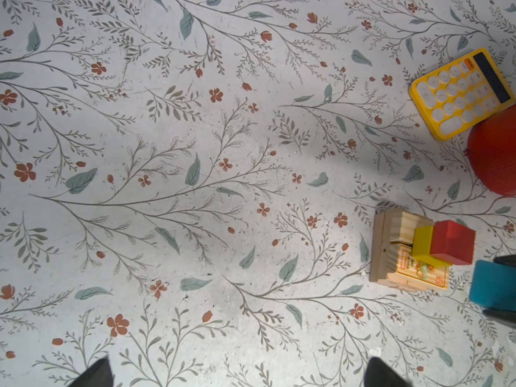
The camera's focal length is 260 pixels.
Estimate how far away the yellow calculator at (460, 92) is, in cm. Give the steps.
Actual size: about 8.5 cm
Edges: (445, 65), (477, 123)
Apparent size = sqrt((477 - 445)^2 + (123 - 65)^2) = 66 px
Distance from the camera = focal length * actual size / apparent size = 260 * 8.5 / 66 = 33.5 cm
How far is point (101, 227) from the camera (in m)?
0.250
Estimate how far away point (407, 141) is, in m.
0.333
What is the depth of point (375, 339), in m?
0.279
